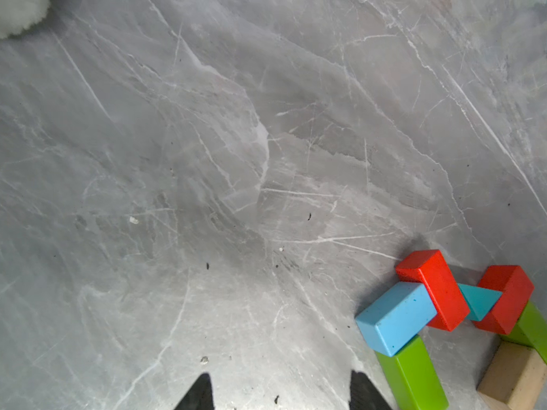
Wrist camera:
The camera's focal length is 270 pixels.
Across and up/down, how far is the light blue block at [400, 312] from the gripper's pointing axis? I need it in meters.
0.09 to the right, then 0.06 down
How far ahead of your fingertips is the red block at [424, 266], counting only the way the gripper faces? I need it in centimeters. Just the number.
12
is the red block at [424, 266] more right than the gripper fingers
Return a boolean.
true
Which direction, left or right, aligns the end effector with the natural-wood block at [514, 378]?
right
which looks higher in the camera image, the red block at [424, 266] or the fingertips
the red block at [424, 266]
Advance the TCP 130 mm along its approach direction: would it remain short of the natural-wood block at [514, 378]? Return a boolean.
false
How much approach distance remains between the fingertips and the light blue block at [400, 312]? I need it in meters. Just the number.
0.10
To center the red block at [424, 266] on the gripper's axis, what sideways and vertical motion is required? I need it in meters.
0.11 to the right, then 0.03 down
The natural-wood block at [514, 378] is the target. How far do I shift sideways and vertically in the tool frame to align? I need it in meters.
0.21 to the right, then 0.13 down
